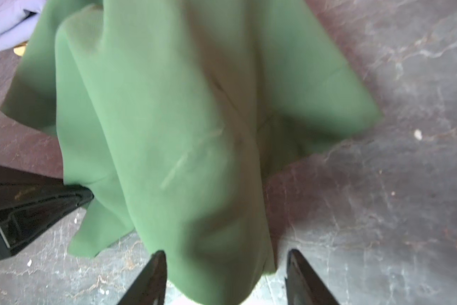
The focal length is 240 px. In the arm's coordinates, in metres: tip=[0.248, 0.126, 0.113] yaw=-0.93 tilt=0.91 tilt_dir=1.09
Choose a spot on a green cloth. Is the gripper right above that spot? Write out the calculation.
Green cloth: at (152, 104)
Spot straight below the gripper: (287, 240)
Offset right in the picture ~ -0.021 m
Offset up in the picture ~ 0.061 m
Picture right, in the arm's axes = (cos(yaw), sin(yaw)) = (cos(-0.93), sin(-0.93)) = (0.598, -0.802)
Picture up, in the arm's axes = (-sin(yaw), cos(yaw)) = (0.802, 0.598)
Move = offset right * picture right + offset up * picture up = -0.021 * (0.598, -0.802) + 0.061 * (0.802, 0.598) = (0.036, 0.053) m
Target = tip + move = (0.248, 0.126) + (0.036, 0.053) = (0.284, 0.179) m
Length of the move = sqrt(0.036**2 + 0.053**2) = 0.064 m
Lined up (within 0.02 m)? 0.064 >= 0.02, so no
